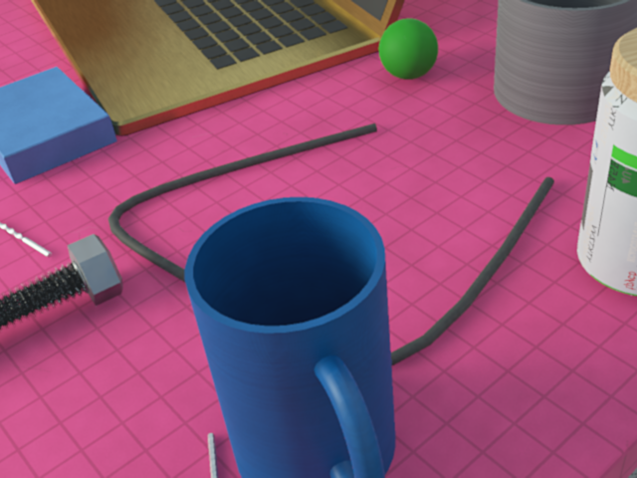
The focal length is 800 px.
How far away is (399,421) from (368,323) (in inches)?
4.00

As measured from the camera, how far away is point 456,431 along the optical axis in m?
0.35

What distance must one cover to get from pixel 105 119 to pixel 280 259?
265 mm

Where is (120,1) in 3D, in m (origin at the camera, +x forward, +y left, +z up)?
(0.710, 0.173, 0.208)

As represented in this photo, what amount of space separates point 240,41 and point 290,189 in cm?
18.5

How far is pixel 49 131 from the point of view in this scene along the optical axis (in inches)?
21.05

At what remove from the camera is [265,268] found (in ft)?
1.08

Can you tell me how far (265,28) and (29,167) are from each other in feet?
0.72

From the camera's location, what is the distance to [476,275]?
0.43 meters

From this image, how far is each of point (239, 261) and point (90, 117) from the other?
27.1 centimetres

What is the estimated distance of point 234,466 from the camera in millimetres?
351

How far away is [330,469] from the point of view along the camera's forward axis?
1.020 feet

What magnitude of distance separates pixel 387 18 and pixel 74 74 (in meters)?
0.25

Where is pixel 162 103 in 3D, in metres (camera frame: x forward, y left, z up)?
(0.570, 0.109, 0.096)

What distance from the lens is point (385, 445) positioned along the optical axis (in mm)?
329

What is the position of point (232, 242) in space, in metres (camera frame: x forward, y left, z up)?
(0.312, 0.033, -0.001)

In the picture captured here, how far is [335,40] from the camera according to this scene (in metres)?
0.62

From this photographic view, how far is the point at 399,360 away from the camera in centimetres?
38.3
